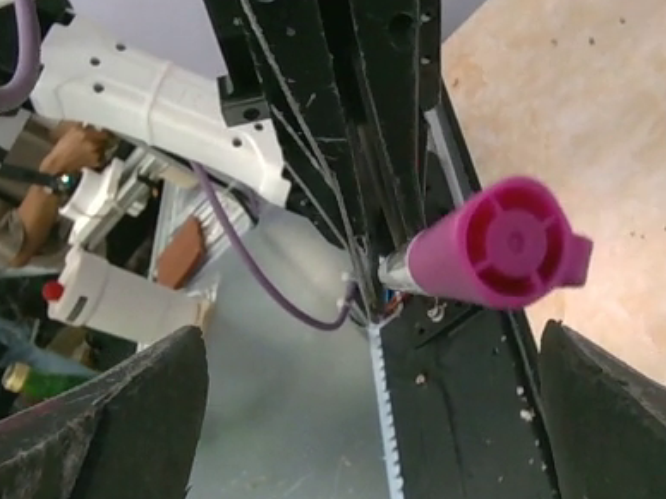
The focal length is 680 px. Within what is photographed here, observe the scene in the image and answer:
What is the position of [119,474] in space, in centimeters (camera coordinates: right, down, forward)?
(-3.1, 3.3, 10.1)

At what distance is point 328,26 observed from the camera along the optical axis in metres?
0.187

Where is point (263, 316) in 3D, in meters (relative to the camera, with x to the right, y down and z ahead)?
(-0.077, 0.076, 0.773)

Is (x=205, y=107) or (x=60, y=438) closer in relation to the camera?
(x=60, y=438)

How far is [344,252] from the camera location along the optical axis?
696 millimetres

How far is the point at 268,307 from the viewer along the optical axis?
77.0 centimetres

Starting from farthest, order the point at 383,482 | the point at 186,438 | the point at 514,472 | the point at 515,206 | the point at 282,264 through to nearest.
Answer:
1. the point at 282,264
2. the point at 383,482
3. the point at 514,472
4. the point at 186,438
5. the point at 515,206

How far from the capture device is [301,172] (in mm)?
228

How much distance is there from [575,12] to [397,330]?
31.7cm

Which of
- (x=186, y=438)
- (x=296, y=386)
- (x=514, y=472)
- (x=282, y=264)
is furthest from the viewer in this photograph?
(x=282, y=264)

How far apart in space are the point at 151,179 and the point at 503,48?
91.9cm

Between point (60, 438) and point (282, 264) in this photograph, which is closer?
point (60, 438)

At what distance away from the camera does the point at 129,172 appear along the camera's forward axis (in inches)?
57.61

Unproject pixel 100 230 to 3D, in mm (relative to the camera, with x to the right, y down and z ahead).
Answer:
(-488, -40, 1467)

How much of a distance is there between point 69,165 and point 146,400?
146.3 centimetres

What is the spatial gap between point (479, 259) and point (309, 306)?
25.34 inches

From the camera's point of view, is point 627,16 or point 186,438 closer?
point 186,438

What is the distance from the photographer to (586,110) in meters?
0.506

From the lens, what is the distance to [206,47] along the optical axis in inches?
30.30

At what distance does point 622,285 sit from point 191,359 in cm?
34.6

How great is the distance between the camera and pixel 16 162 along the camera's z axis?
1.507 meters

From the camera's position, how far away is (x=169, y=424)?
0.403ft

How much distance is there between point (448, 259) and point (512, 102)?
0.554m
